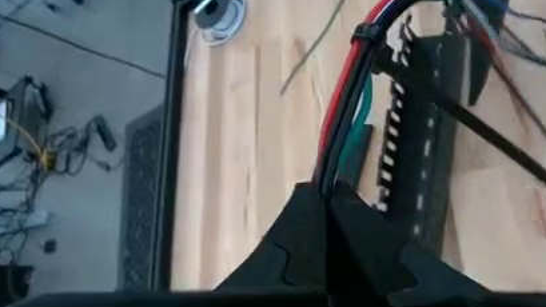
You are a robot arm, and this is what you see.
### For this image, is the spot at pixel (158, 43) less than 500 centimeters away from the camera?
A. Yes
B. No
A. Yes

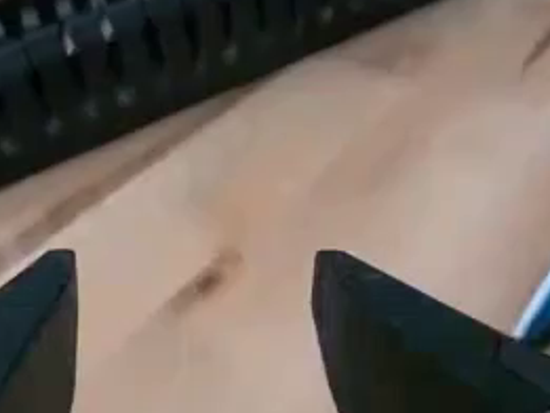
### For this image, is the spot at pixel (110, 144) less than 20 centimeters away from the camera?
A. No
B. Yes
A. No

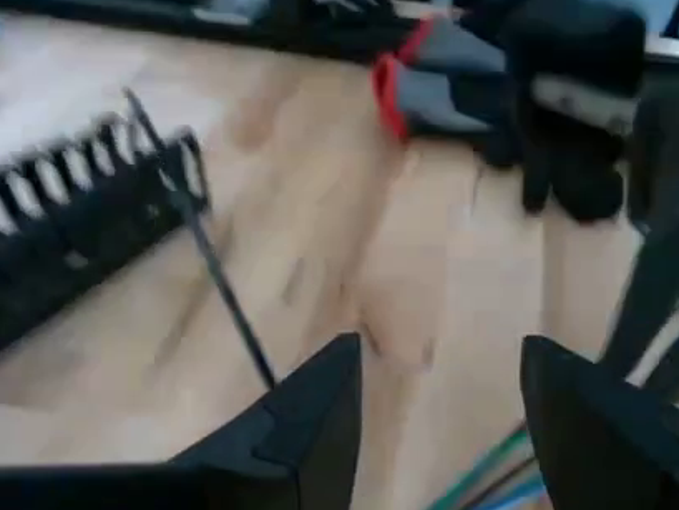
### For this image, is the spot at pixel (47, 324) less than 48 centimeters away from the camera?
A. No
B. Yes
B. Yes

